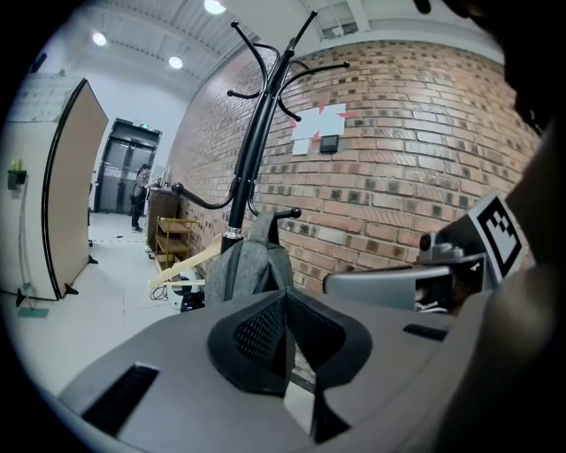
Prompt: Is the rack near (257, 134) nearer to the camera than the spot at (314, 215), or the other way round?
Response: The rack near (257, 134), it seems.

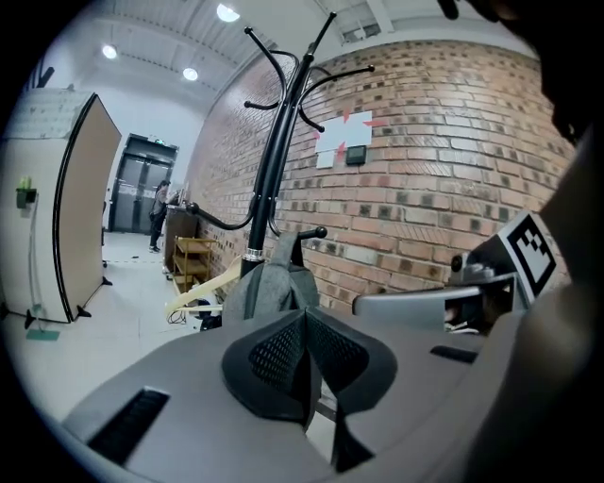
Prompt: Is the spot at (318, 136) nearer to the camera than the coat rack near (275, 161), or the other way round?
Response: The coat rack near (275, 161), it seems.

